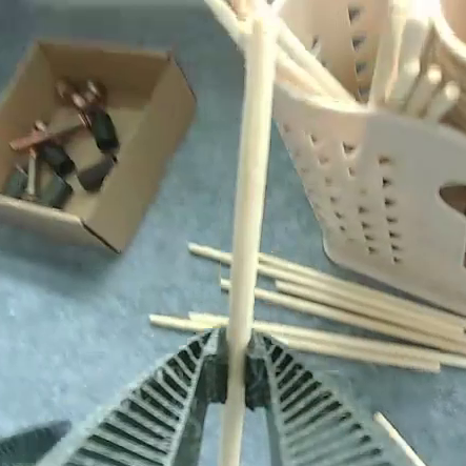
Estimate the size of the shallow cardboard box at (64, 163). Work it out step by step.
Actual size ≈ 16.5 cm
Opposite edges: (32, 229), (121, 48)
Apparent size = √((121 - 32)² + (229 - 48)²) = 202 px
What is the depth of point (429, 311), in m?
0.281
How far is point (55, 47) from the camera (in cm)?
42.6
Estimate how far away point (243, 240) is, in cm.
11.5
